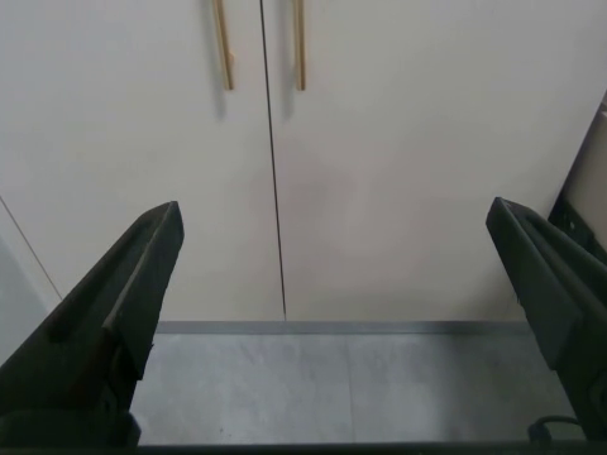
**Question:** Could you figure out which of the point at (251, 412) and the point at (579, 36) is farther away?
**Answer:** point at (251, 412)

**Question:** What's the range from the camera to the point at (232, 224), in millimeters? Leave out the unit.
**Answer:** 606

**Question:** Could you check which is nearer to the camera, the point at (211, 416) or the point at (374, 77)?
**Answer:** point at (374, 77)

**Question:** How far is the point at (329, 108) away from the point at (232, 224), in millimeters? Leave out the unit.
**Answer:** 223

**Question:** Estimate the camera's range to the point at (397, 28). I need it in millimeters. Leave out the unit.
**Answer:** 439

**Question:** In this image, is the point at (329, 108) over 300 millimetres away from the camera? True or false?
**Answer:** True

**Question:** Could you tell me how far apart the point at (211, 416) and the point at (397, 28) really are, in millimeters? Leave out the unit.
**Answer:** 669

